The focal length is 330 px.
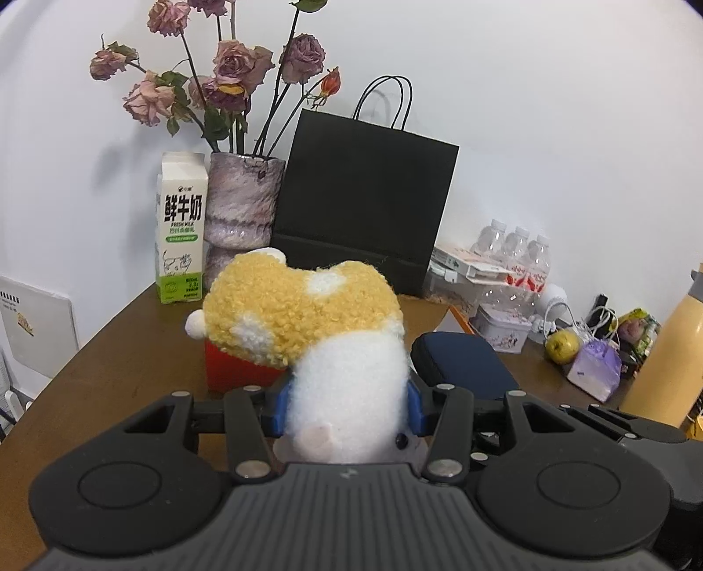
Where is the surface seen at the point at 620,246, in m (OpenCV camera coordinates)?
(0.720, -0.124, 0.647)

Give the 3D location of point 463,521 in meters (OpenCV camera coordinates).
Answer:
(0.019, 0.039, 0.044)

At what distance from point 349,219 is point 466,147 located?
0.29 metres

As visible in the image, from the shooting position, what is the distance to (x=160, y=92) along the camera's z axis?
1.007 ft

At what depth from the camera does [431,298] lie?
0.55 meters

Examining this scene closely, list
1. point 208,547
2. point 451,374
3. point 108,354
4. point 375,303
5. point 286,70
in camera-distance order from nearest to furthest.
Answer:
point 208,547
point 375,303
point 451,374
point 108,354
point 286,70

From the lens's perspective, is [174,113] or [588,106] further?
[588,106]

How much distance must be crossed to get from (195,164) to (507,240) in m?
0.61

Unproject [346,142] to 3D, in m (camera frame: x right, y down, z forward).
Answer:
(-0.005, -0.226, 0.458)

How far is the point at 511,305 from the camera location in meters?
0.63

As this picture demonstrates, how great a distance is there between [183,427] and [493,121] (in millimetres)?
683

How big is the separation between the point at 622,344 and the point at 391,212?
0.74 meters

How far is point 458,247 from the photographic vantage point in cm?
62.2

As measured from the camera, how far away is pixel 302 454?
10.0 cm

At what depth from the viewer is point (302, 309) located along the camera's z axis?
13.8 centimetres

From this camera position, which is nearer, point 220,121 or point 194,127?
point 220,121

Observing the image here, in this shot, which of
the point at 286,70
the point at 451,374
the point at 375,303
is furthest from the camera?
the point at 286,70

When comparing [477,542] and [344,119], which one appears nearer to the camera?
[477,542]

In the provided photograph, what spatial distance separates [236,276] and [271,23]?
590 mm

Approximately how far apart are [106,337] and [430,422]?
43.1cm

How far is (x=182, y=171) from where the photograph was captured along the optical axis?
0.41m

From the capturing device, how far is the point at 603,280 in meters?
0.68

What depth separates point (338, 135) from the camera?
454 millimetres
